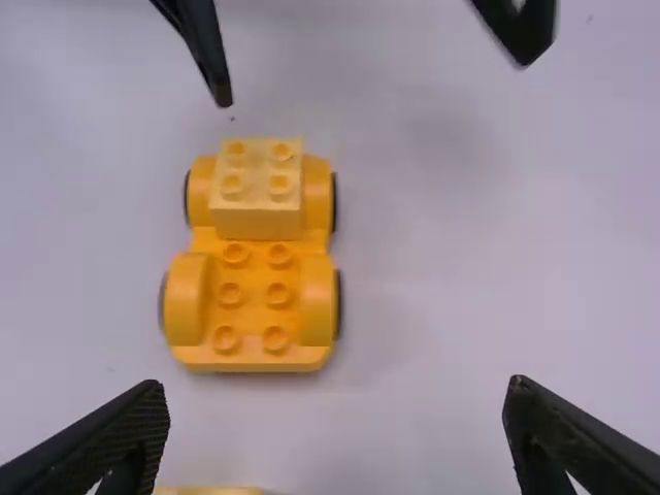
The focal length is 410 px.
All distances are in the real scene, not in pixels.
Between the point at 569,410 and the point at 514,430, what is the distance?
0.067 ft

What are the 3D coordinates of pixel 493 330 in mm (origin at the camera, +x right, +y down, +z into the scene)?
(66, 32, 163)

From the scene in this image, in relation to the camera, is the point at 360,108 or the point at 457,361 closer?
the point at 457,361

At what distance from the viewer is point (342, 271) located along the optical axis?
173 mm

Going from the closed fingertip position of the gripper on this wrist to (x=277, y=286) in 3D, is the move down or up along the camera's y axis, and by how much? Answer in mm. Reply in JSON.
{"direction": "up", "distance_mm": 23}

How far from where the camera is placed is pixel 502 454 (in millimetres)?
139

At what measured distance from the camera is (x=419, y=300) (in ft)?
0.552

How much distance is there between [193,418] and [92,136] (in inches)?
6.02

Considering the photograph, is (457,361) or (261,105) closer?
(457,361)

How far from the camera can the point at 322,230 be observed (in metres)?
0.160

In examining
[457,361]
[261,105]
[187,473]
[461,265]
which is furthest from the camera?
[261,105]

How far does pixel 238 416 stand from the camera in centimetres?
13.9

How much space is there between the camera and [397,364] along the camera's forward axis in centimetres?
15.3

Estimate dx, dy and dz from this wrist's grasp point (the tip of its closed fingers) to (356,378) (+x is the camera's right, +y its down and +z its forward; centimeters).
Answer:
(0.9, 1.2, 5.4)

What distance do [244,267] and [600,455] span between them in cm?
11.5

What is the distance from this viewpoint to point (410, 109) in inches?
9.17

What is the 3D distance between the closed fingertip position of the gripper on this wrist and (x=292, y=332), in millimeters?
43

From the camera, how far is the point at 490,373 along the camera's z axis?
154 mm

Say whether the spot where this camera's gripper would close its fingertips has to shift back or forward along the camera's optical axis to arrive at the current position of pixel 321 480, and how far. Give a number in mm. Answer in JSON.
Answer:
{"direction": "forward", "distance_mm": 36}

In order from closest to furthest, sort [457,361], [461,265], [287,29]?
[457,361] < [461,265] < [287,29]

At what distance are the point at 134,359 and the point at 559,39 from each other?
13.15 inches

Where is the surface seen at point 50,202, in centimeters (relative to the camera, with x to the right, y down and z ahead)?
(-12.7, -2.2, 18.1)

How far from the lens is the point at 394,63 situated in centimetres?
25.6

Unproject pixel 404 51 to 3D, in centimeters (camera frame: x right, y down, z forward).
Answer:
(4.8, -13.2, 26.5)

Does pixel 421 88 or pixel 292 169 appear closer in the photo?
pixel 292 169

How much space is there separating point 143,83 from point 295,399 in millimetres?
196

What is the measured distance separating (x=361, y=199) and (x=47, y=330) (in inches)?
5.50
